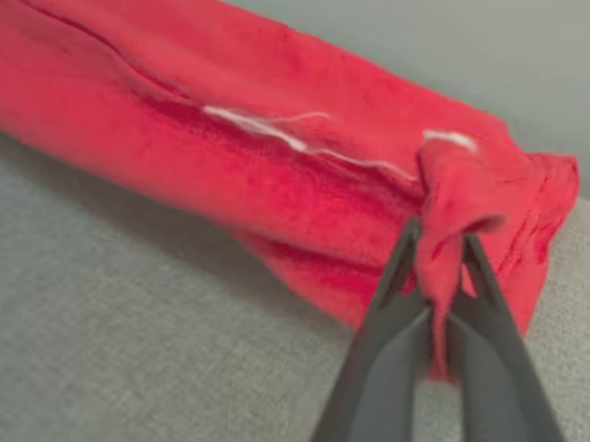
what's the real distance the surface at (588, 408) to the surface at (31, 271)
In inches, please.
They're about 8.8 inches apart.

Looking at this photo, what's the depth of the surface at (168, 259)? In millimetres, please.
Somewhere near 229 millimetres.

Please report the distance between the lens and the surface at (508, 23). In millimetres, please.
I'd estimate 383 millimetres.

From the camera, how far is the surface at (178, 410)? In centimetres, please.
Around 19.3 centimetres.

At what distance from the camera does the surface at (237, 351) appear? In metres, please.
0.203 metres or so.

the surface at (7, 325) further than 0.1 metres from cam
Yes.

